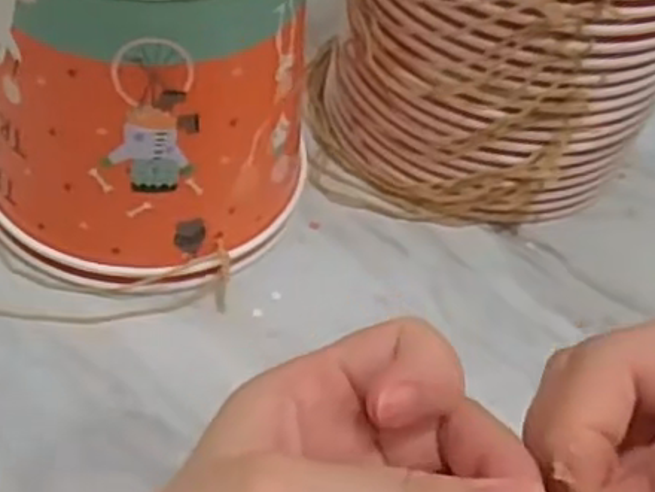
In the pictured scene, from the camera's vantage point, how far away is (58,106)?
1.154ft

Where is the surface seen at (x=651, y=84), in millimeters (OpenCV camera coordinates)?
(145, -74, 441)

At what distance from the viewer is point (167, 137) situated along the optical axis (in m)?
0.362

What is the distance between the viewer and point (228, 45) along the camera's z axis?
1.143ft

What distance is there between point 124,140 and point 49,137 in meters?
0.032

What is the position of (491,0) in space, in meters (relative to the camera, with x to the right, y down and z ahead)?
(0.066, -0.102, 0.390)

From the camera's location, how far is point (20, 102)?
36.1 centimetres

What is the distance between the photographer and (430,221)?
1.565 feet

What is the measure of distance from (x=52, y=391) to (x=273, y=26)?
17.4 centimetres

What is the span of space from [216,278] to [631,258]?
0.206m

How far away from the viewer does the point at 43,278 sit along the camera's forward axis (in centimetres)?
41.1

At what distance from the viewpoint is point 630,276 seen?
46.6cm

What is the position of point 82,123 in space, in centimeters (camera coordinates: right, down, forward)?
(-9.7, -4.8, 35.4)

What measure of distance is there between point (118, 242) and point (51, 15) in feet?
0.350

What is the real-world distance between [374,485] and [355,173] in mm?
299

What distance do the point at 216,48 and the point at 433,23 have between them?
0.114 meters

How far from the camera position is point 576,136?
43.8cm

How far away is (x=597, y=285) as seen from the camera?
46.1 cm
